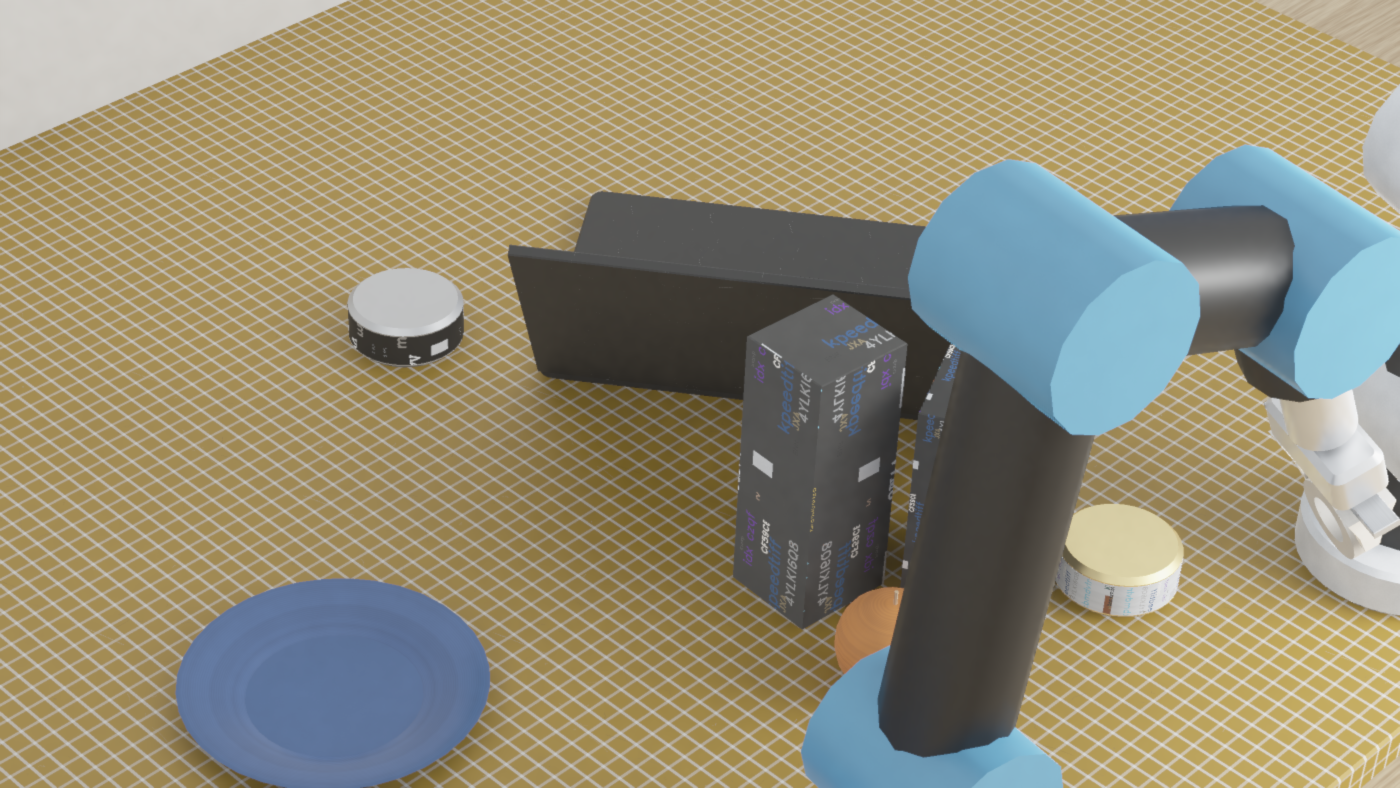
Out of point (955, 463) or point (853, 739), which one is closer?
point (955, 463)

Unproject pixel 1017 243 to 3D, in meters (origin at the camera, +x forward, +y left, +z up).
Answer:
(1.524, -0.161, 0.076)

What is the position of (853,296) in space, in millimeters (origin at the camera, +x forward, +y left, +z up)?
(1968, -101, 64)

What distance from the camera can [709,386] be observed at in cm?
216.6

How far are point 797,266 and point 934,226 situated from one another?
74.3 centimetres

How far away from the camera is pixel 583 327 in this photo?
209.0cm

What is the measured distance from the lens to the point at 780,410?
1.90 metres

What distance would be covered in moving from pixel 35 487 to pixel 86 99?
1.606 ft

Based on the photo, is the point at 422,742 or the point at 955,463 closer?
the point at 955,463

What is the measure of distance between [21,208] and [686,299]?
621 mm

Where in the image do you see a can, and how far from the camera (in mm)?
(405, 317), 2185 mm

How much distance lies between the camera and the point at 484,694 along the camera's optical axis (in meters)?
1.90

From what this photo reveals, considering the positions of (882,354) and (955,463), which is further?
(882,354)

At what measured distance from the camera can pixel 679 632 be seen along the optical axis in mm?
1974

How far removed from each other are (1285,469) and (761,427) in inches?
17.12

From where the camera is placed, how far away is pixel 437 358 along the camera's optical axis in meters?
2.20

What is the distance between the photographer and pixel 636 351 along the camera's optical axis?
6.955 ft

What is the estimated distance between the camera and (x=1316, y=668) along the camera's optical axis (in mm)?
1970
